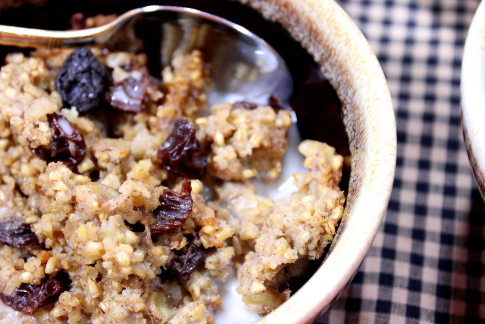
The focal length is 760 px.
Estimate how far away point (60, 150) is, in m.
0.15
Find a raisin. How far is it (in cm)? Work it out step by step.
Location: (81, 80)
Edge pixels: (81, 47), (81, 111)
Size in the image = 111 − 47 = 64 px
Actual size ≈ 1.4 cm
Distance = focal length × actual size / size in the image = 760 × 1.4 / 64 = 16.6 cm
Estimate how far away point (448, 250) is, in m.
0.19
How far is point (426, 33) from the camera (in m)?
0.21
